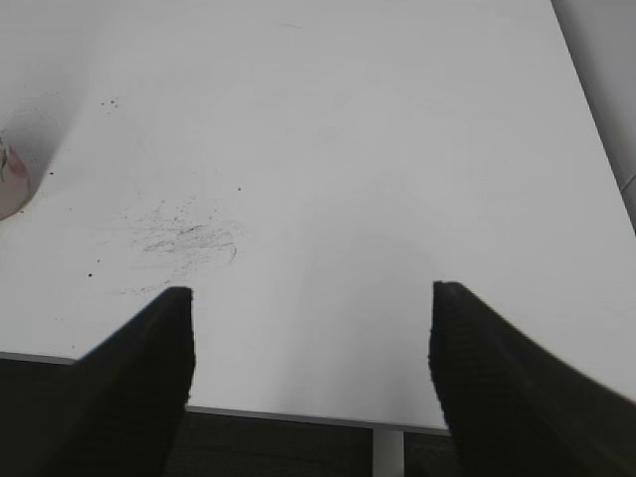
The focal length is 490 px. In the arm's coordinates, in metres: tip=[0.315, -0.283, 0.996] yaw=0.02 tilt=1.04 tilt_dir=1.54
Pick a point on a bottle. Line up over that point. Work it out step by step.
Bottle: at (14, 174)
Going straight down, the gripper lands at: (281, 470)
Gap right in the image: about -0.224 m
Gap up in the image: about 0.217 m
Image right, in the arm's axes = (cos(yaw), sin(yaw)) = (cos(0.02), sin(0.02)) = (1.000, 0.020)
Image up, in the arm's axes = (-sin(yaw), cos(yaw)) = (-0.020, 1.000)
Move = gap right * image right + gap up * image up = -0.224 * (1.000, 0.020) + 0.217 * (-0.020, 1.000) = (-0.228, 0.213) m
New position = tip + move = (0.315, -0.283) + (-0.228, 0.213) = (0.087, -0.070) m
Length of the move = sqrt((-0.228)^2 + 0.213^2) = 0.312 m
Lined up already (within 0.02 m)? 0.312 >= 0.02, so no
